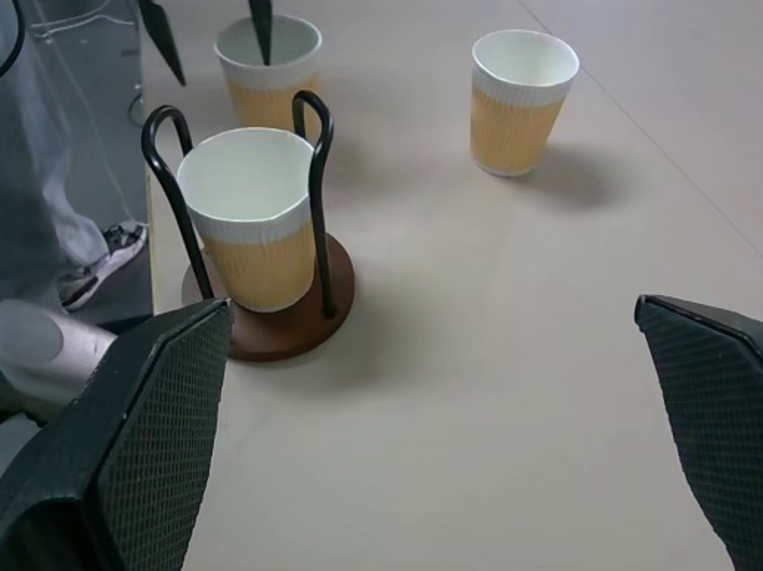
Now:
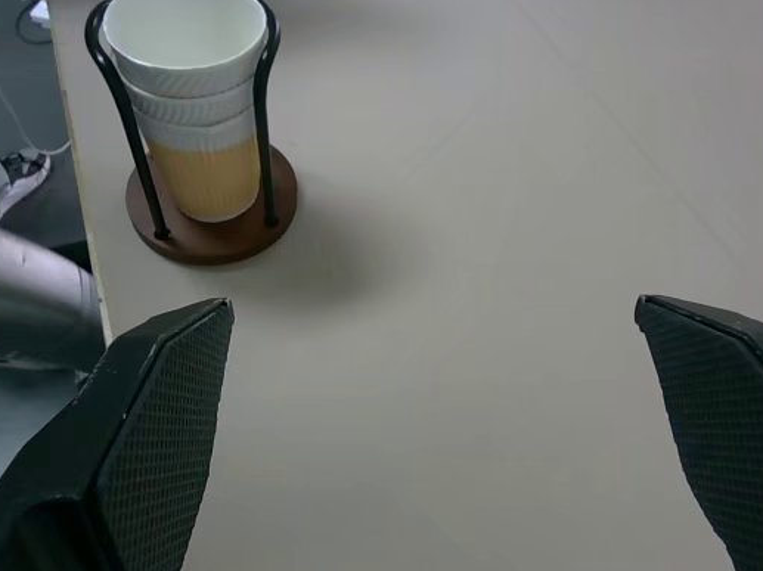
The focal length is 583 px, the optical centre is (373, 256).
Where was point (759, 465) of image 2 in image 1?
on the gripper
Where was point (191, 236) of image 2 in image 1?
[247, 331]
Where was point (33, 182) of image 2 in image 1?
[130, 252]
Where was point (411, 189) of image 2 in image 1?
[479, 279]
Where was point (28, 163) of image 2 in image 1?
[127, 235]
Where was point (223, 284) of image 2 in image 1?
[277, 377]
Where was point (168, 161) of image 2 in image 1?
[224, 252]
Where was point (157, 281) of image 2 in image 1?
hidden
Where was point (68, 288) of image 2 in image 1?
hidden
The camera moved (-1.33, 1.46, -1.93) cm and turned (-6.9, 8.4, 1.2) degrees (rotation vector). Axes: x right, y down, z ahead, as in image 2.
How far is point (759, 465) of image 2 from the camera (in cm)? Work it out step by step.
Match in image 1: it moves with the camera, so can't triangulate
Estimated depth ≈ 7.1 cm
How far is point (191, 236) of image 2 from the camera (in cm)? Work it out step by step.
Match in image 1: (247, 331)
Lens distortion: small
Without the rotation = (247, 331) rotated by (6.9, -8.4, -1.2) degrees = (156, 266)
Parallax in x = 156 − 191 = -35 px
Pixels from centre = 156 − 373 = -217 px
Depth = (focal length × move right − pixels from centre × move ahead) / parallax = (583 × (-1.33) − (-217) × (-1.93)) / (-35) = (-775.39 − 418.81) / (-35) = -1194.2 / (-35) = 34.1 cm
